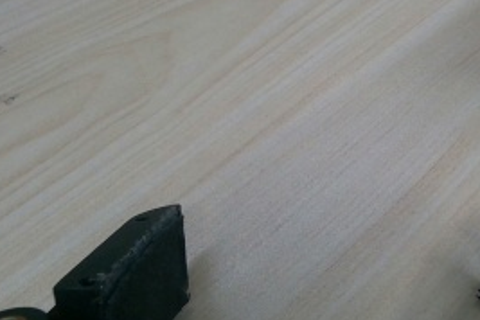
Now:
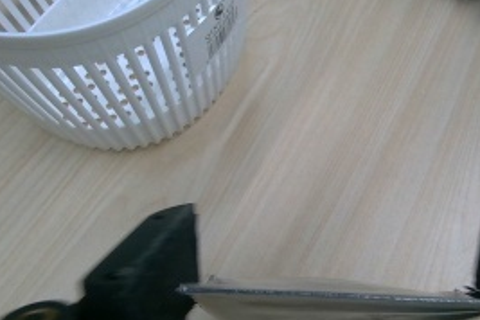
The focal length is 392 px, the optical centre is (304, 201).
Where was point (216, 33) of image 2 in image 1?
out of view
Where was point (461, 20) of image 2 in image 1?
out of view
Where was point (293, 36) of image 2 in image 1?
out of view
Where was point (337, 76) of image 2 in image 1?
out of view
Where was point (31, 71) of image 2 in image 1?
out of view
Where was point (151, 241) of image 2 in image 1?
on the gripper
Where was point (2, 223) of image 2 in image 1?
out of view
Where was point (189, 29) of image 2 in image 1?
out of view
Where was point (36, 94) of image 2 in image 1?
out of view
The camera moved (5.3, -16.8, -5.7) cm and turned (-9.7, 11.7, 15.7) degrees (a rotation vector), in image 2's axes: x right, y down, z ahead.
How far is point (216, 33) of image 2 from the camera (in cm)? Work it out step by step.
In image 1: out of view, so can't triangulate
Estimated depth ≈ 19.2 cm
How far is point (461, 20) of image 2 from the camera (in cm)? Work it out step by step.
In image 1: out of view, so can't triangulate
Estimated depth ≈ 28.6 cm
